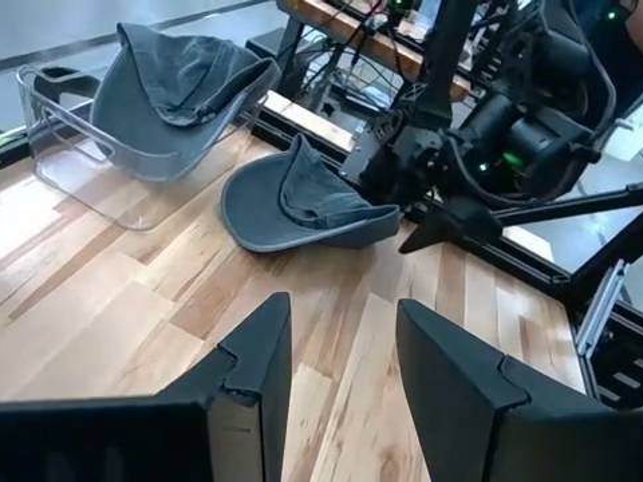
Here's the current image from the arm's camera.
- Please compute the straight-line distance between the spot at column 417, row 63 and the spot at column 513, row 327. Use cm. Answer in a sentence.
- They're about 129.1 cm apart.
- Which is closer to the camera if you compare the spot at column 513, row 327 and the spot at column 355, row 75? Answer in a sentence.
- The spot at column 513, row 327 is nearer the lens.
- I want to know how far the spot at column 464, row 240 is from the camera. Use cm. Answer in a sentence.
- It's about 69.9 cm away.
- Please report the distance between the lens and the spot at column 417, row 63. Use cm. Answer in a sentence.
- The camera is 162.5 cm from the spot at column 417, row 63.
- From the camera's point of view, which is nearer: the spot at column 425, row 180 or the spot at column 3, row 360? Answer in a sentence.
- The spot at column 3, row 360 is closer to the camera.
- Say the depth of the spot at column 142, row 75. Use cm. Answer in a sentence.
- The spot at column 142, row 75 sits about 52.2 cm away.
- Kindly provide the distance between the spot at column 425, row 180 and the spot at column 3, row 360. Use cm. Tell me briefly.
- Best guess: 46.3 cm.
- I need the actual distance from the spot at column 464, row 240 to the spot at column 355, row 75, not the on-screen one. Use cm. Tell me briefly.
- Around 216.5 cm, point to point.
